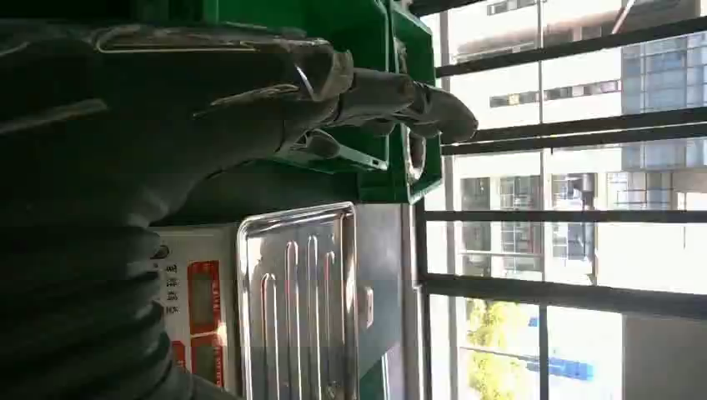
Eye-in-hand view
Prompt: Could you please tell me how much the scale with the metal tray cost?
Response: I'm sorry, but I can't tell its price from the photo.

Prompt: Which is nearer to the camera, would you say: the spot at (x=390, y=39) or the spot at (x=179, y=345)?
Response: The spot at (x=179, y=345) is closer.

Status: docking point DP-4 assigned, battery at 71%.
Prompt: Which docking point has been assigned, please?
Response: DP-4

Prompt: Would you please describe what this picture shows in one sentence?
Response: A sideways view shows a black robotic hand near green plastic bins and a weighing scale with a shiny metal tray, beside a large window with buildings outside.

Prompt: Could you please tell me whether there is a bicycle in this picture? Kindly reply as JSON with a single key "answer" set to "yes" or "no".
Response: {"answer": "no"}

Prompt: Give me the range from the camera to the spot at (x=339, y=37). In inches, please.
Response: Looks like 25.6 inches.

